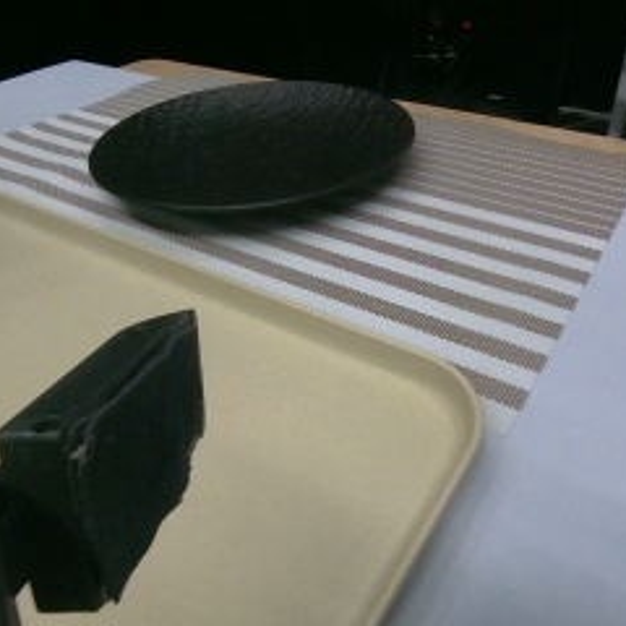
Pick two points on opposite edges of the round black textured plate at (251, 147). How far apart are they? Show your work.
Physical size: about 20.3 cm
Opposite edges: (89, 165), (413, 129)
Size in pixels = sqrt((413 - 89)^2 + (165 - 129)^2) = 326 px
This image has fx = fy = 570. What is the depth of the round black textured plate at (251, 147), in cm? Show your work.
Distance = focal length * physical size / size in pixels = 570 * 20.3 / 326 = 35.5 cm
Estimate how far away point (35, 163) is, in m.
0.40
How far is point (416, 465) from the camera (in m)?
0.19
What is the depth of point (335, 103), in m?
0.43
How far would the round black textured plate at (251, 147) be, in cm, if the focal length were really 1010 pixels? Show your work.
Distance = focal length * physical size / size in pixels = 1010 * 20.3 / 326 = 62.9 cm
